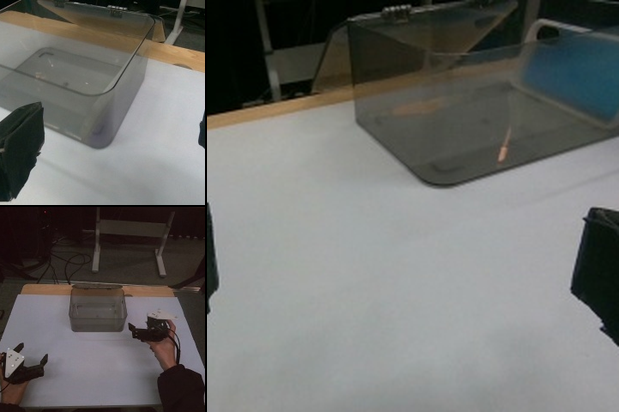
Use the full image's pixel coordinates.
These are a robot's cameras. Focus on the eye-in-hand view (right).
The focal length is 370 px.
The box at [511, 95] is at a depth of 0.270 metres.
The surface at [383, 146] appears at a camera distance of 0.345 metres.
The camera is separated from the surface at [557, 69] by 0.280 metres.
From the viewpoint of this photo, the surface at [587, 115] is 0.327 metres away.
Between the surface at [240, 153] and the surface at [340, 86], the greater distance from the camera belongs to the surface at [340, 86].
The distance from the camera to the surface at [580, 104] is 0.313 metres.
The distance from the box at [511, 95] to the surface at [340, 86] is 0.279 metres.
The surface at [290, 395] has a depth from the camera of 0.156 metres.
